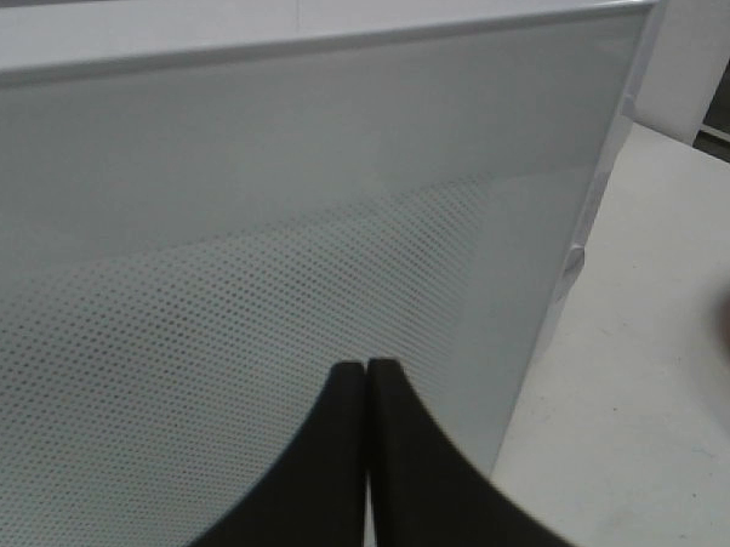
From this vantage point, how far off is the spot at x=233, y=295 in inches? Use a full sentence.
The estimated depth of the spot at x=233, y=295 from the camera is 5.6 inches.
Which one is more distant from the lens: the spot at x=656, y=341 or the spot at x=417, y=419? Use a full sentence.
Out of the spot at x=656, y=341 and the spot at x=417, y=419, the one further from the camera is the spot at x=656, y=341.
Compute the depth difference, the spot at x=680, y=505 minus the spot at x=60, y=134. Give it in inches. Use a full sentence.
The distance from the camera to the spot at x=680, y=505 exceeds that to the spot at x=60, y=134 by 8.9 inches.
